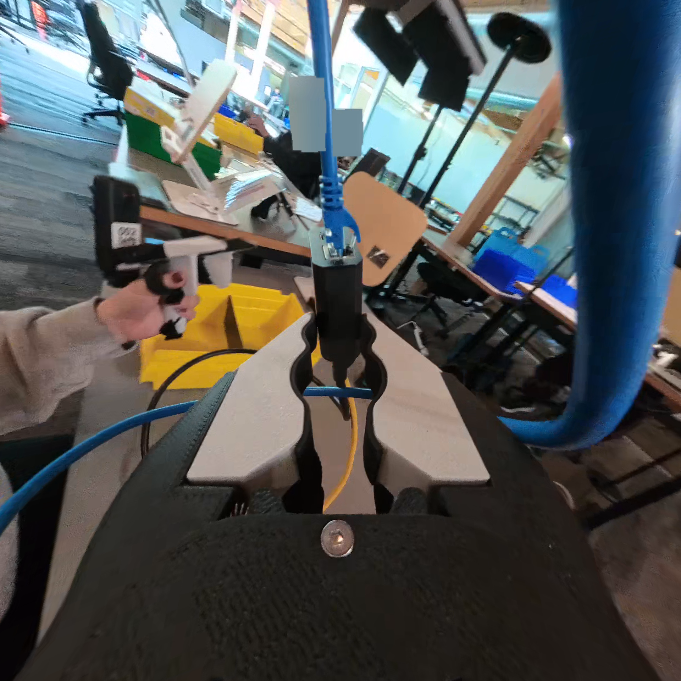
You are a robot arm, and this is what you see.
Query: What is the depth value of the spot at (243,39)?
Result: Roughly 467 cm from the viewpoint.
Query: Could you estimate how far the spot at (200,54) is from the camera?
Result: Maybe 440 cm.
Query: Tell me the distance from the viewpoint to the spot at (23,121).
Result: The camera is 254 cm from the spot at (23,121).
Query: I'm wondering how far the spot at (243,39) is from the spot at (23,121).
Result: Looks like 387 cm.
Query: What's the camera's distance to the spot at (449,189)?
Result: Estimated at 445 cm.
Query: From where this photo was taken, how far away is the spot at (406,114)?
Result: About 493 cm.
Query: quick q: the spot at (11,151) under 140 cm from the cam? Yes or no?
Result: no
